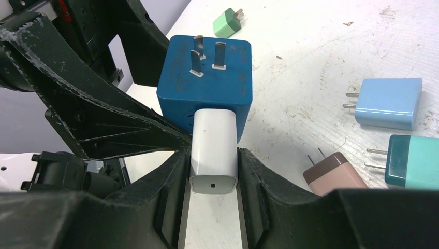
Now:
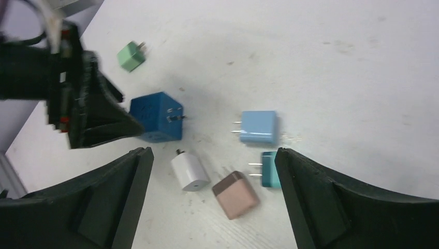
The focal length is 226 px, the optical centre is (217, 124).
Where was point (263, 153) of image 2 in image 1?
[393, 137]
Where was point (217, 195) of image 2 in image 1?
[309, 182]
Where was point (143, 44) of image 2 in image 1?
[240, 11]
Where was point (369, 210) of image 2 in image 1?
on the gripper
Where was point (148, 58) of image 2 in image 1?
[244, 27]
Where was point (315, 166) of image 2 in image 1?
on the gripper
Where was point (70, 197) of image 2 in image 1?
on the gripper
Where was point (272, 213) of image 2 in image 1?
hidden
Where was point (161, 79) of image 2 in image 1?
[256, 46]
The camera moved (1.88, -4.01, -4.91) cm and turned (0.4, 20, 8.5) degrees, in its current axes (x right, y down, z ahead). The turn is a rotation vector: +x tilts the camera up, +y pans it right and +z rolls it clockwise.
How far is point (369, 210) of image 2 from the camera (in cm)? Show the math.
Match in image 1: it moves with the camera, so can't triangulate
Estimated depth ≈ 5.9 cm
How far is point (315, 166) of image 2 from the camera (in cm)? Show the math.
Match in image 1: it moves with the camera, so can't triangulate
Estimated depth ≈ 10.6 cm
